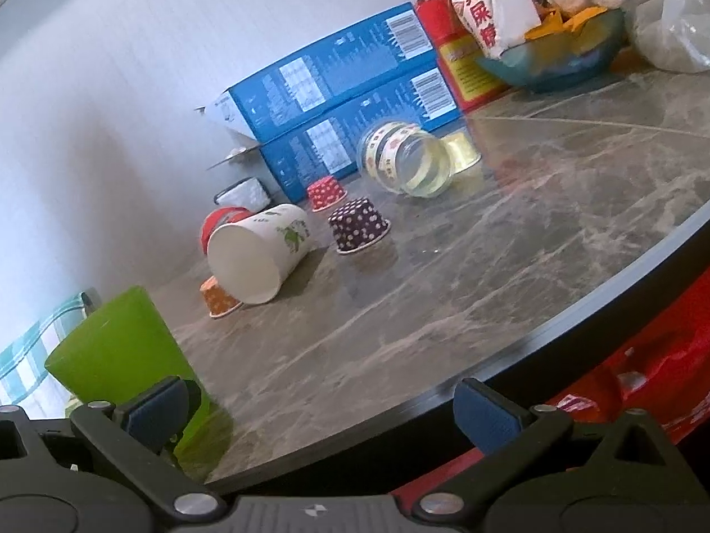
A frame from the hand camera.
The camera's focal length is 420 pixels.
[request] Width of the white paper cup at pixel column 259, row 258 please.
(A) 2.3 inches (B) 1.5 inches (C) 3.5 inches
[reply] (C)
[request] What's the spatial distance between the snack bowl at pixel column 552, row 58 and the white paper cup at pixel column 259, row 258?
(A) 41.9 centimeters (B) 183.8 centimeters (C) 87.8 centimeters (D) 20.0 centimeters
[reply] (A)
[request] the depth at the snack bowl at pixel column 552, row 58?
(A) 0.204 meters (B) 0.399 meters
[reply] (B)
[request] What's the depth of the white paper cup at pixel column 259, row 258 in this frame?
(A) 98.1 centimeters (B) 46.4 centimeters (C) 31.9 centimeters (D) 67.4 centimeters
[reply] (C)
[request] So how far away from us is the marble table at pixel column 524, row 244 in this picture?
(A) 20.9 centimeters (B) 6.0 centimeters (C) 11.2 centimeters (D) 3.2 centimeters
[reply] (A)
